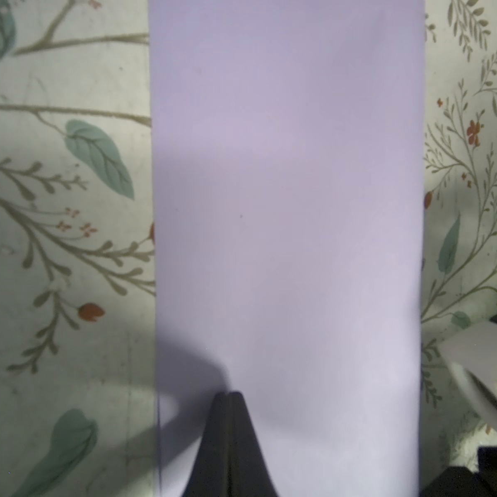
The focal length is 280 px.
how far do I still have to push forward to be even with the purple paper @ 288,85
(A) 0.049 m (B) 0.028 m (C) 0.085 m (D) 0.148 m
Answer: (A)
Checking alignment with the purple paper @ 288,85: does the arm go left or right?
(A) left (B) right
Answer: (B)
